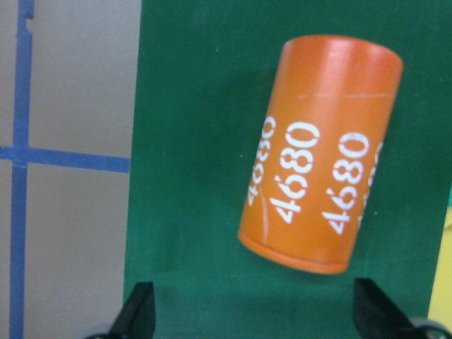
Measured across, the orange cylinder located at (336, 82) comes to 1.8 inches.
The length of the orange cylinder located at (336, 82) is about 3.4 inches.
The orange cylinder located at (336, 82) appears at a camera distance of 4.7 inches.
